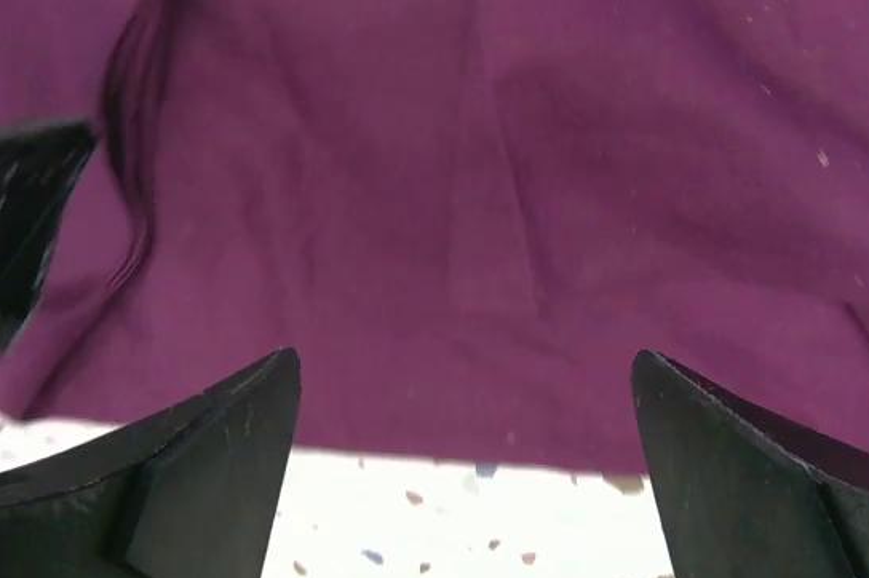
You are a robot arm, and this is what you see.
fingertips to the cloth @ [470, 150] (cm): 14
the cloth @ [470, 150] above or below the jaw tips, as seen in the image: above
